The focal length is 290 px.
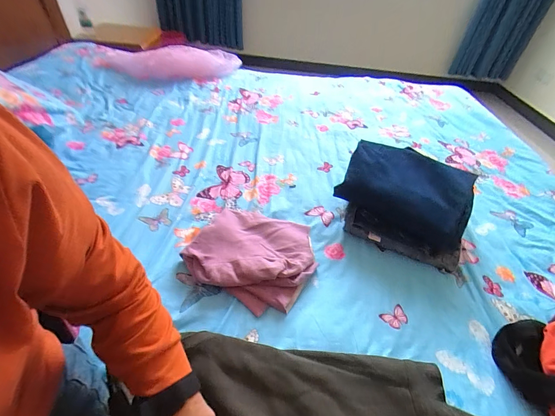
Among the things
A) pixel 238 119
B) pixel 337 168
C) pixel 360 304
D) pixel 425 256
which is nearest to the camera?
pixel 360 304

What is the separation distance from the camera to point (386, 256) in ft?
2.20

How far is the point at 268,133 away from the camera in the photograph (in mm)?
1097

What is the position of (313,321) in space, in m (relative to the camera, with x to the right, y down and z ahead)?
(0.068, 0.212, 0.533)

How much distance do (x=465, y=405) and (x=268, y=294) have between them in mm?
364

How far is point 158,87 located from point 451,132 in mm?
1380

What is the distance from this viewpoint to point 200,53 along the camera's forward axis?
1.53 meters

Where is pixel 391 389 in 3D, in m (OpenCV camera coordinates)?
(0.176, 0.280, 0.438)

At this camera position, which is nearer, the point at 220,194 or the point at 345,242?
the point at 345,242

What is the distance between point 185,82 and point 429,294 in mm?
1327

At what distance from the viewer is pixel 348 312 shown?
552 millimetres

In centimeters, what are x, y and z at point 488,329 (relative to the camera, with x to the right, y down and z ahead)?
(41.0, 23.8, 55.2)

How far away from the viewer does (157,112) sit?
46.63 inches

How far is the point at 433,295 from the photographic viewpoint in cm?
60.5

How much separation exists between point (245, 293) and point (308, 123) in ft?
2.76

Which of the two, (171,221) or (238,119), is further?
(238,119)

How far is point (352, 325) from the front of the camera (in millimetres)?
534

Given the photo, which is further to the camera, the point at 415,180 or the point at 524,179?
the point at 524,179

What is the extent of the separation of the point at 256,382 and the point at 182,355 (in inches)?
5.70

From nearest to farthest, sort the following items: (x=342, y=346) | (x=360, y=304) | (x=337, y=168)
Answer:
(x=342, y=346)
(x=360, y=304)
(x=337, y=168)

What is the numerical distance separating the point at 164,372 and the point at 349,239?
49.7 cm

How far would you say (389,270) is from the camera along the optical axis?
0.64 m

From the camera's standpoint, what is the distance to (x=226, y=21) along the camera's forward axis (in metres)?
2.31
